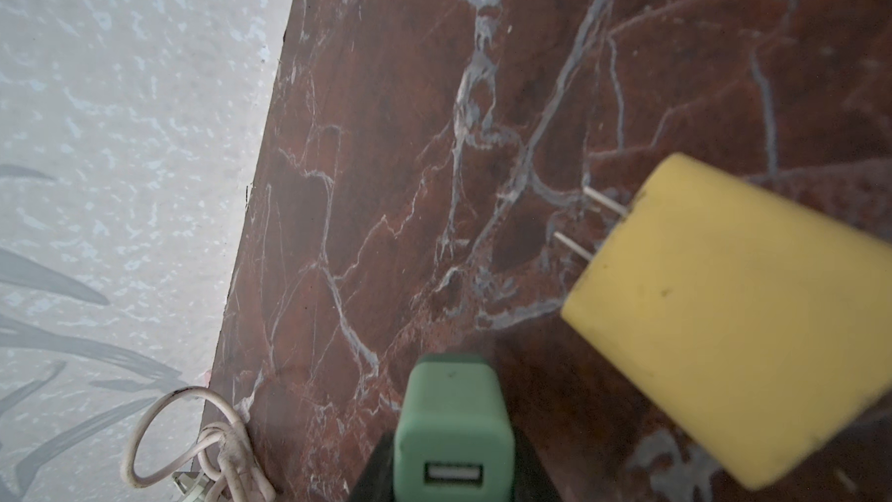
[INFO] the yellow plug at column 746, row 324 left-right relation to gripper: right
